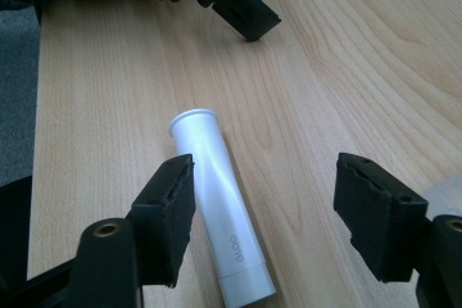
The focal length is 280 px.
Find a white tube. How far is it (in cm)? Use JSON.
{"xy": [247, 285], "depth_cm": 10.5}
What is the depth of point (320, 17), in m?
0.207
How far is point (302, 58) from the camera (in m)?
0.187
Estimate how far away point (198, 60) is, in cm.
18.5
